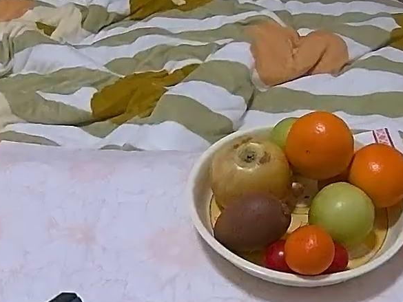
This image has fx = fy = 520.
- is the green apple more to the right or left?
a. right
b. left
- a.
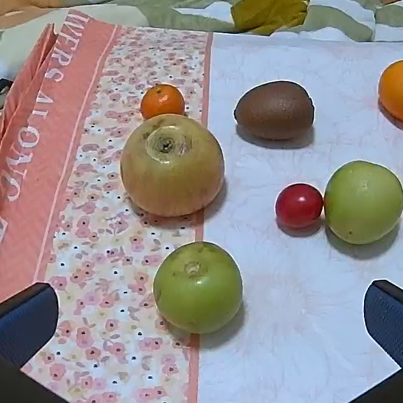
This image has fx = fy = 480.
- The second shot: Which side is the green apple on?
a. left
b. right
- b.
